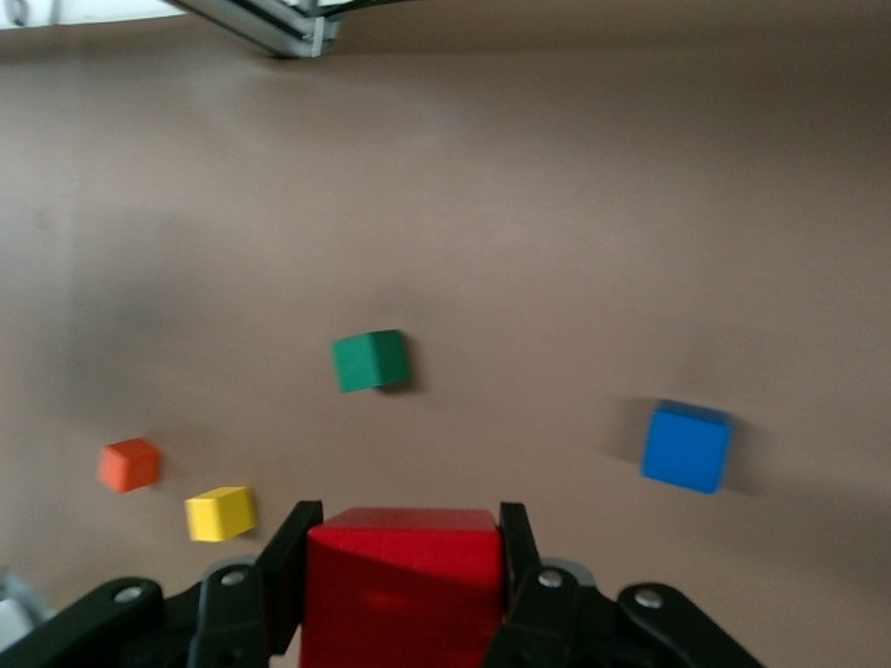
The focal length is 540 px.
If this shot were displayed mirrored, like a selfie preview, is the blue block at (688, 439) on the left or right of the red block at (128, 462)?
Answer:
left
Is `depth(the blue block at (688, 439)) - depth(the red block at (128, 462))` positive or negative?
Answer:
negative
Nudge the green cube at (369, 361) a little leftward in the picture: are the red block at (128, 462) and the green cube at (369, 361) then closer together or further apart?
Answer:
closer together
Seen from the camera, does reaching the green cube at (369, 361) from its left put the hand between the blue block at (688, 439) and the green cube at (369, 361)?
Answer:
no
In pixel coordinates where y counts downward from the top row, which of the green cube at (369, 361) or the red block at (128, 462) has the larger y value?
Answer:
the red block
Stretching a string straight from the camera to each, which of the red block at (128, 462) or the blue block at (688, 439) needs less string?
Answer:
the blue block
